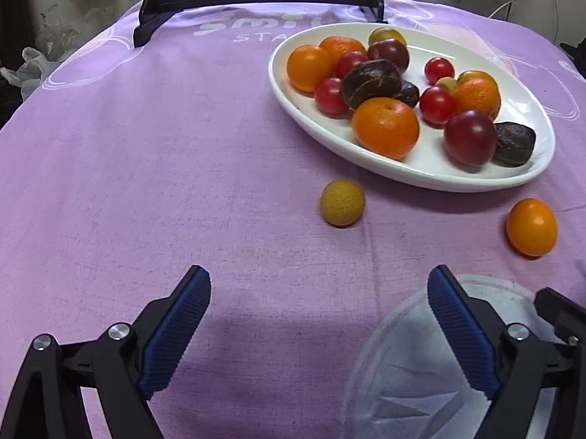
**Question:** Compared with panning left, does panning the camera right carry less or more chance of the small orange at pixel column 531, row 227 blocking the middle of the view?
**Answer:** more

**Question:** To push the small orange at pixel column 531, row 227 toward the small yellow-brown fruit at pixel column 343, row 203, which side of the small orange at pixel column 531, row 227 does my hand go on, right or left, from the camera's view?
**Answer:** right

